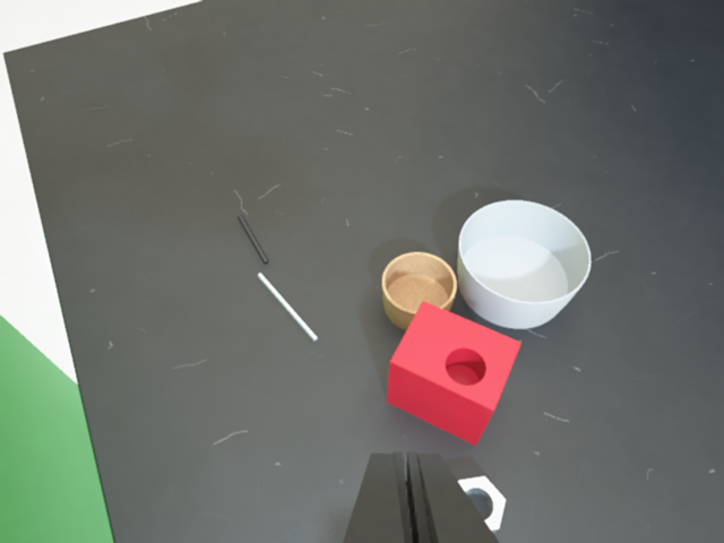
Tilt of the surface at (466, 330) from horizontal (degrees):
0 degrees
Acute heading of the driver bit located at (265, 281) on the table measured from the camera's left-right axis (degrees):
50 degrees
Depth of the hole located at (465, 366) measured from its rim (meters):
0.025 metres
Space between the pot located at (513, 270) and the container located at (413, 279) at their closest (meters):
0.007 metres
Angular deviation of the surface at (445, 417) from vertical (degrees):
0 degrees
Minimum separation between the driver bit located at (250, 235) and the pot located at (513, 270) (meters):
0.164 metres
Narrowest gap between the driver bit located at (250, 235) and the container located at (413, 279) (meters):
0.107 metres
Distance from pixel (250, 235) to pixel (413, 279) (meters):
0.154 metres
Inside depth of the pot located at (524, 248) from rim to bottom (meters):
0.040 metres
